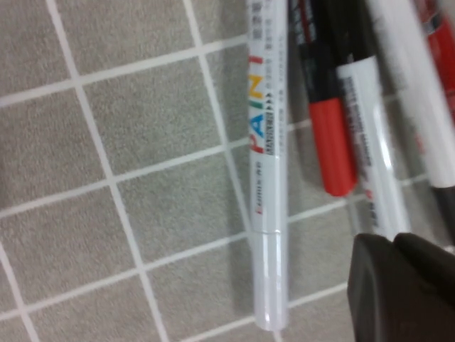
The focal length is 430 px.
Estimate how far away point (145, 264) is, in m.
0.18
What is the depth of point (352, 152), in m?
0.18
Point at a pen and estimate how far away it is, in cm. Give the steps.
Position in the image: (315, 38)
Edge pixels: (309, 99), (340, 94)
Size in pixels = sqrt((340 - 309)^2 + (99 - 94)^2) = 31 px
Real size: about 1.2 cm
Distance = focal length * real size / size in pixels = 430 * 1.2 / 31 = 16.6 cm
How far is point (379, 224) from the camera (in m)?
0.18
